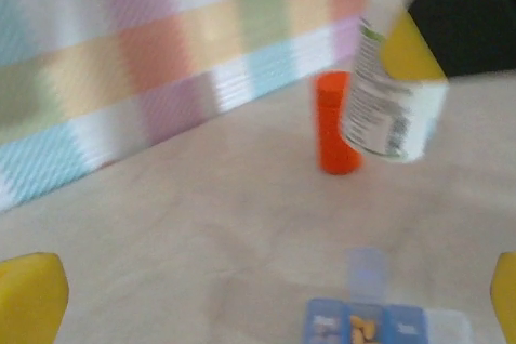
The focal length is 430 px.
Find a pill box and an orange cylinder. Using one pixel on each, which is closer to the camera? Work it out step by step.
Pill box: pixel (364, 330), depth: about 31.9 cm
Orange cylinder: pixel (338, 158), depth: about 48.0 cm
Compare the depths: 31.9 < 48.0
Closer: pill box
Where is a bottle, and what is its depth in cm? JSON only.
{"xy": [391, 115], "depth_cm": 20.9}
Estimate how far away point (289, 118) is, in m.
0.618
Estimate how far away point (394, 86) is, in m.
0.202
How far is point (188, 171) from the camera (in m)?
0.534
